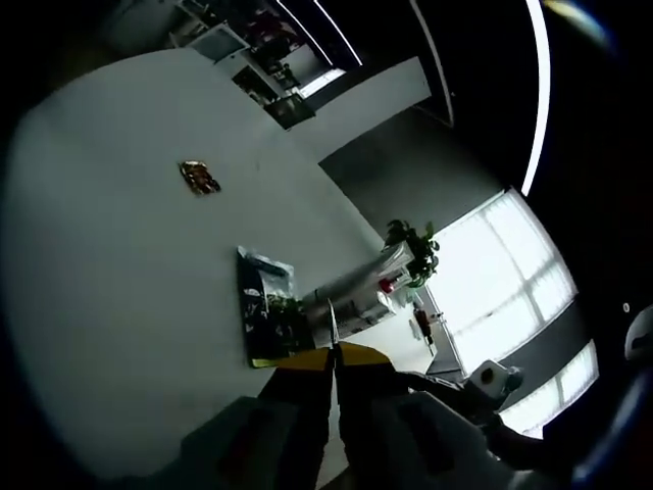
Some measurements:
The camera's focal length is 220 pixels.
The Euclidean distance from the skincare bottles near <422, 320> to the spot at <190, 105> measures 166 centimeters.
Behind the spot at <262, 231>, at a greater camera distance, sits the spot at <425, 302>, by 191 centimeters.
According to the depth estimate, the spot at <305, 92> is 471 centimeters from the camera.
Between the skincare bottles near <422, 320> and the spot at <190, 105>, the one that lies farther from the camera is the skincare bottles near <422, 320>.
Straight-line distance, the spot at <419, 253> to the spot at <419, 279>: 14 centimeters.
